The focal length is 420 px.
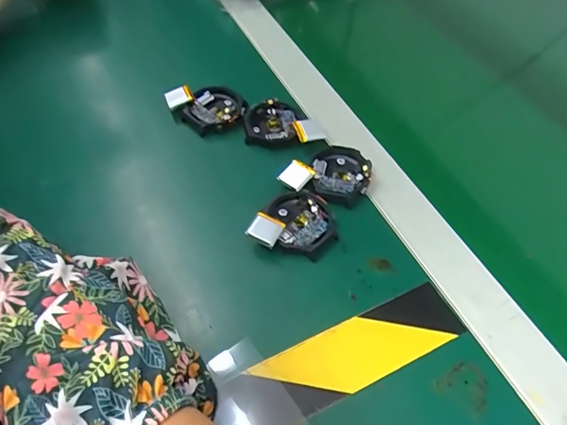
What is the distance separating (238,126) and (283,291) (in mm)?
158

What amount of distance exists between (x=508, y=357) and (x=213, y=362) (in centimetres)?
18.3

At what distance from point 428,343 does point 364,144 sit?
0.168m

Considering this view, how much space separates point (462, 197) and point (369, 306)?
0.632 metres

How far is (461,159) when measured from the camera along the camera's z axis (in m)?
0.791

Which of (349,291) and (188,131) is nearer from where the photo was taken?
(349,291)

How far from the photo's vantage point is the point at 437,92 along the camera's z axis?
727mm

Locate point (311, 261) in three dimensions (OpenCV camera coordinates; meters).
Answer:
(0.020, 0.035, 0.300)

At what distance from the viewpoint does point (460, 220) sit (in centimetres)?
85.0

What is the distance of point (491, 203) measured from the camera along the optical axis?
825 millimetres

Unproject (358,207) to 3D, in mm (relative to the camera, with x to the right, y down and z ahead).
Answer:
(57, -4, 323)

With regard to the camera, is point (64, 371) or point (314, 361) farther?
point (314, 361)

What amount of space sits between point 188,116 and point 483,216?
67.6cm

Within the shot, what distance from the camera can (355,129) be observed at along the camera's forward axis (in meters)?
0.363

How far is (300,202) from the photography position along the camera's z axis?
322 mm

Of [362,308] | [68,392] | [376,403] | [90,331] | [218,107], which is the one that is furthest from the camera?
[218,107]

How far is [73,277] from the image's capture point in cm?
21.6

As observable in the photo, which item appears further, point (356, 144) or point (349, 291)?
point (356, 144)

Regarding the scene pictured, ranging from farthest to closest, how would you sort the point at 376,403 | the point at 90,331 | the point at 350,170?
the point at 350,170, the point at 376,403, the point at 90,331

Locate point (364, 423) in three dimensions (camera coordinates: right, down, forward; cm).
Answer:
(4.6, 12.0, 23.8)

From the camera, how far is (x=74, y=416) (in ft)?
0.558

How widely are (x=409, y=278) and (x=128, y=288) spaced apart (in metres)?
0.184

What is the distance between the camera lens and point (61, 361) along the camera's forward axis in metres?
0.176
